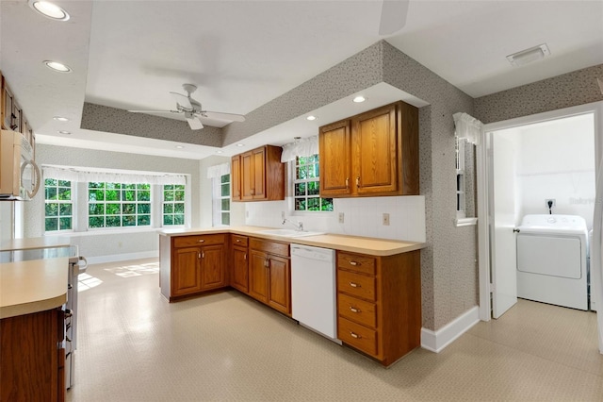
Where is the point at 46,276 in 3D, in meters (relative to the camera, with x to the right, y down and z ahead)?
(-1.25, 0.37, 1.39)

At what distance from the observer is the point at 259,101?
329 centimetres

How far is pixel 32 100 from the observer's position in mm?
2428

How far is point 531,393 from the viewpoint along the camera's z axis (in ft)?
6.12

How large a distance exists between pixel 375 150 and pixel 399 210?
64 cm

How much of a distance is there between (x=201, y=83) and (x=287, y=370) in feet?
8.78

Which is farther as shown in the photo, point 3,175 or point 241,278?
point 241,278

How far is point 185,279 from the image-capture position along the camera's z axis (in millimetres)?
3682

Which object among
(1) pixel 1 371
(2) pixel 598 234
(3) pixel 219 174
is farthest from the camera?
(3) pixel 219 174

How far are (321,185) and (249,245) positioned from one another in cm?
128

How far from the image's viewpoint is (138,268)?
214 inches

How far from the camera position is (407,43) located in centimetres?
212

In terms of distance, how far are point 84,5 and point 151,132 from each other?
2.74m

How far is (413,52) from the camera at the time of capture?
223 cm

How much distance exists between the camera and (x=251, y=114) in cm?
361

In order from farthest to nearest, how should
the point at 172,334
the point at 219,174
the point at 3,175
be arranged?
the point at 219,174 > the point at 172,334 > the point at 3,175

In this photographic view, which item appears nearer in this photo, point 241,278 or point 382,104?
point 382,104

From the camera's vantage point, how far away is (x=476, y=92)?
3002mm

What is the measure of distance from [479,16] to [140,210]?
276 inches

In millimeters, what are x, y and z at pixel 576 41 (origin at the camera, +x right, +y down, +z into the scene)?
(2019, -1167, 2076)

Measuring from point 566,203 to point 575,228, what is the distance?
23.3 inches

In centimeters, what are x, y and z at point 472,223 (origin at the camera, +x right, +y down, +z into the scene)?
(182, 24, 300)

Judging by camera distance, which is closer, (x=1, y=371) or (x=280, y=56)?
(x=1, y=371)
